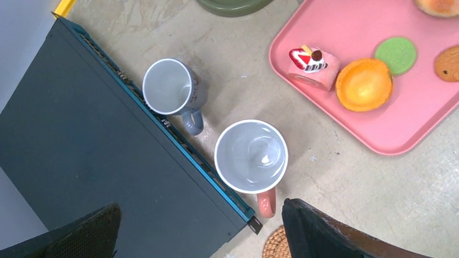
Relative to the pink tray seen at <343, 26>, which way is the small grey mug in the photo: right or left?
left

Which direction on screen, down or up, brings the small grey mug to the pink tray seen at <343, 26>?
up

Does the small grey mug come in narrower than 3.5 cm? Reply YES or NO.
NO

